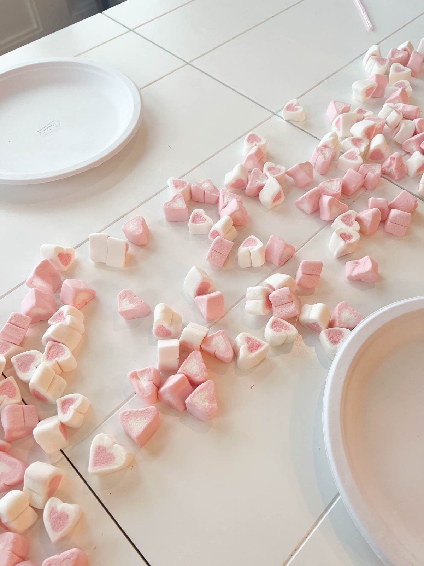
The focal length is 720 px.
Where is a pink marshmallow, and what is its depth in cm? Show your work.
Location: (140, 423)
Endpoints: (121, 424), (160, 421)
Size in pixels = √((160 − 121)² + (424 − 421)²) = 39 px
Physical size ≈ 3.0 cm
Distance = focal length × physical size / size in pixels = 720 × 3.0 / 39 = 55.4 cm
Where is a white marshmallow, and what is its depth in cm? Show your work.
Location: (41, 483)
Endpoints: (33, 506), (48, 463)
Size in pixels = √((48 − 33)² + (506 − 463)²) = 46 px
Physical size ≈ 3.2 cm
Distance = focal length × physical size / size in pixels = 720 × 3.2 / 46 = 50.1 cm
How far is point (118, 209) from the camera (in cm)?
70.5
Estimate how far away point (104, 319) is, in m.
0.62
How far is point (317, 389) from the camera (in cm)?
57.5
